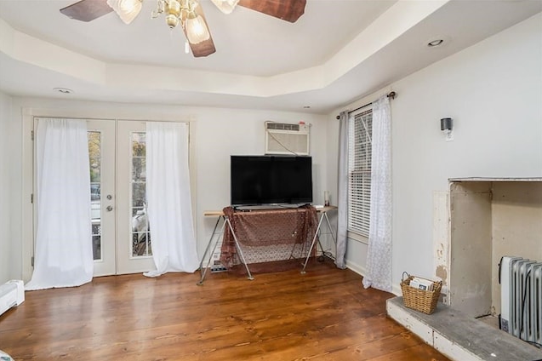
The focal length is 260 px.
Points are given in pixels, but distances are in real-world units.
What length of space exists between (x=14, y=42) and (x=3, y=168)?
64.5 inches

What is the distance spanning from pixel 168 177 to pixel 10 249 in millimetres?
2009

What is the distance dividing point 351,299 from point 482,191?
5.36 ft

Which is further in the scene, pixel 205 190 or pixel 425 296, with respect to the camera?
pixel 205 190

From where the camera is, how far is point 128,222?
3518 mm

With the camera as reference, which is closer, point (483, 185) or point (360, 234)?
point (483, 185)

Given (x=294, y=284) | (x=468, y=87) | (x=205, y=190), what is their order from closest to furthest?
(x=468, y=87) < (x=294, y=284) < (x=205, y=190)

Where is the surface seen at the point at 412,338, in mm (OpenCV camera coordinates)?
(1157, 1294, 2094)

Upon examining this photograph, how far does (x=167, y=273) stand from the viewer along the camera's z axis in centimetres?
351

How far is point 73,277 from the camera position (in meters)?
3.20

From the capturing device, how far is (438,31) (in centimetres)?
184

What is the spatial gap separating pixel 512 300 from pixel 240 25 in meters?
2.99

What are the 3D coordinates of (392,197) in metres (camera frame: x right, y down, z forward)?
(1.39, 0.20, 2.92)

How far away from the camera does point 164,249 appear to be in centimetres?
351

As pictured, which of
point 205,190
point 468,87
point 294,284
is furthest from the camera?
point 205,190

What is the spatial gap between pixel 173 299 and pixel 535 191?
3.40 metres

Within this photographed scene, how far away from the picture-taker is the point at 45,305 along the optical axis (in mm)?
2652

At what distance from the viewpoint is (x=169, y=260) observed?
3.55 metres

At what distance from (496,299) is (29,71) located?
189 inches

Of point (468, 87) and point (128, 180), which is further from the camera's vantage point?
point (128, 180)

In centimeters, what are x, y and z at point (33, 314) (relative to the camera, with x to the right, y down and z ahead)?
(-230, 130, 246)

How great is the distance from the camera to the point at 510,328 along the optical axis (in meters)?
1.90

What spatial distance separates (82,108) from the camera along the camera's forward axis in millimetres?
3355
